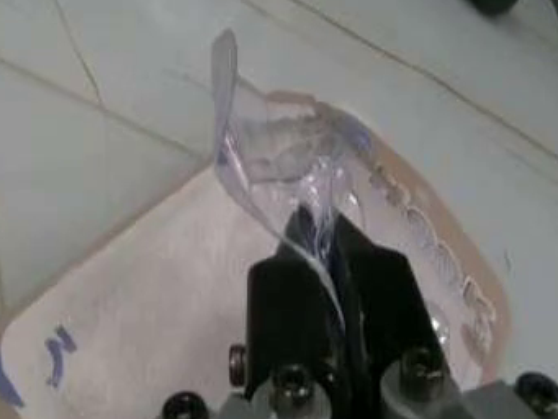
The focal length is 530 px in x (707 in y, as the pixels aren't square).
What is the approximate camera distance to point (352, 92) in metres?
0.292

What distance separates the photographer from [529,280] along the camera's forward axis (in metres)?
0.257

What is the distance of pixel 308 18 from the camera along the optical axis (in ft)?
1.058

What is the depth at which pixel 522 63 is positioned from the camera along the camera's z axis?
0.457 meters

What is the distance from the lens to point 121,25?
232 millimetres

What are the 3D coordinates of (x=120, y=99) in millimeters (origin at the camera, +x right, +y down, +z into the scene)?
(-61, -32, 203)

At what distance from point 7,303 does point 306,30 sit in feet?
0.717

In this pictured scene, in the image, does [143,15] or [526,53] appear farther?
[526,53]

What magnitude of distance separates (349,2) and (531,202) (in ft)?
0.498

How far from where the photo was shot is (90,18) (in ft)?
0.740

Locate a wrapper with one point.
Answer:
(234, 315)

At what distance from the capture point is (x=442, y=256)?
0.223 m

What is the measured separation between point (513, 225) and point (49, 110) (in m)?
0.229

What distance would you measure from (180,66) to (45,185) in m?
0.088

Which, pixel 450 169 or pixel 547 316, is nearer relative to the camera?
pixel 547 316

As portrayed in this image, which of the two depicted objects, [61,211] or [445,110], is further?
[445,110]

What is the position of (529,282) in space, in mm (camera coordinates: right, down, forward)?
(121, 26, 257)

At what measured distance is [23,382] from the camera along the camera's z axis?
126mm
